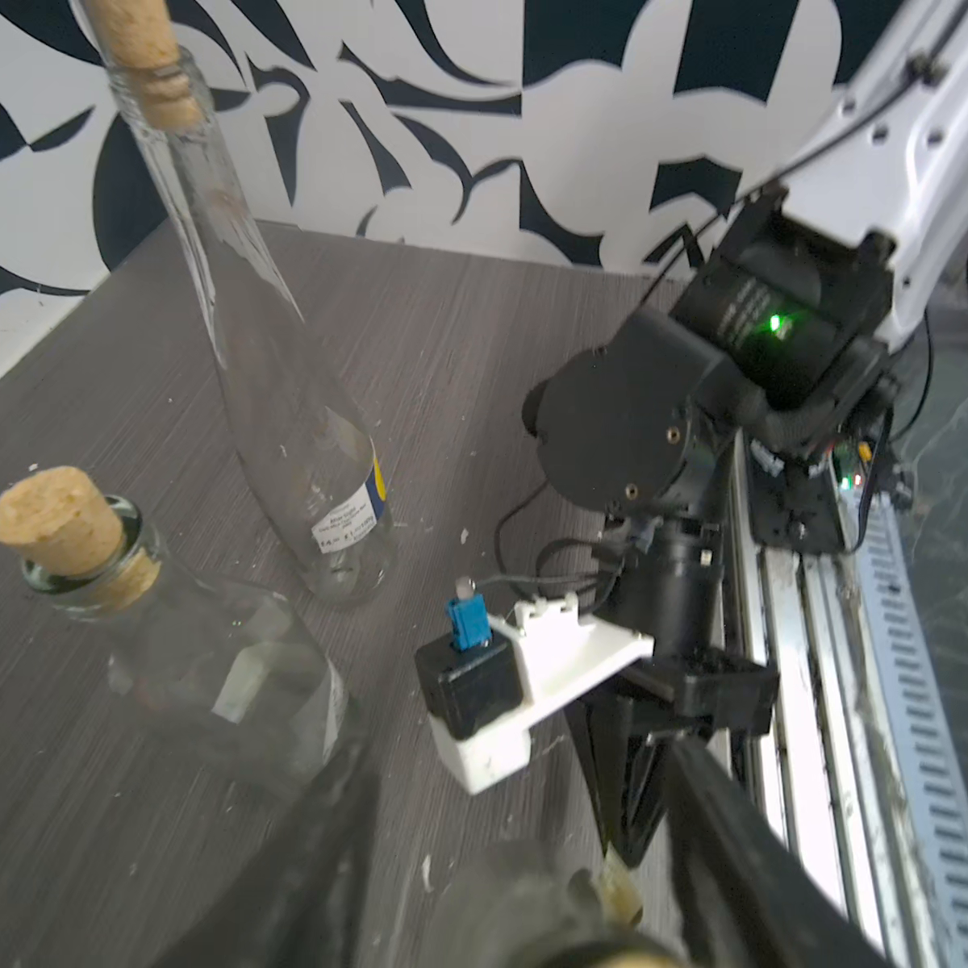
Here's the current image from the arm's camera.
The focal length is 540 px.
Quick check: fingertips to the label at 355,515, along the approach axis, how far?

21.9 cm.

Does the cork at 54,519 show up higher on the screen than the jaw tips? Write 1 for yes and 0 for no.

1.

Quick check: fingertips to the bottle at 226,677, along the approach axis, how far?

7.6 cm.

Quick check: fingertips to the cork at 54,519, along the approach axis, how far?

5.1 cm.

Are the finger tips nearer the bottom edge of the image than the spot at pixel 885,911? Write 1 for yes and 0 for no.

0.

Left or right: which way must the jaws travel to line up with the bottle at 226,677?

Left.

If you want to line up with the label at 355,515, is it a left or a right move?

Left.

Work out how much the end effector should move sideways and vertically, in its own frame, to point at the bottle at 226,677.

10.1 cm to the left; 6.1 cm down.

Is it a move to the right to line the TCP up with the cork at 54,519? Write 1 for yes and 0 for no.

0

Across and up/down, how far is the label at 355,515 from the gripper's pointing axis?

9.6 cm to the left; 8.7 cm down.

